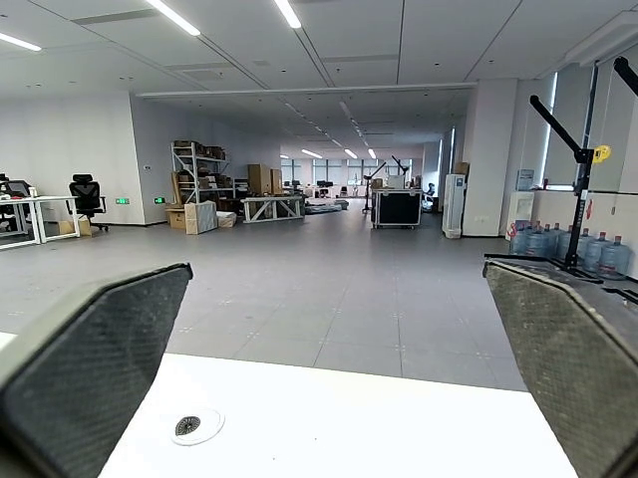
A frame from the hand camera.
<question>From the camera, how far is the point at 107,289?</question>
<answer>Roughly 7 centimeters.</answer>
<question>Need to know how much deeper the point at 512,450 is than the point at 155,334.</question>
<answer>The point at 512,450 is farther by 25 centimeters.</answer>
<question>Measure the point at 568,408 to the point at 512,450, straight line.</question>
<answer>That's roughly 36 centimeters.</answer>
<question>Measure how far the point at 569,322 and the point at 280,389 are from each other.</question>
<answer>Approximately 42 centimeters.</answer>
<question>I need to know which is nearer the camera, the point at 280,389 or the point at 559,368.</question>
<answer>The point at 559,368 is in front.</answer>
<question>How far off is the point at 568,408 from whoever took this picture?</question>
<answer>That's 6 centimeters.</answer>
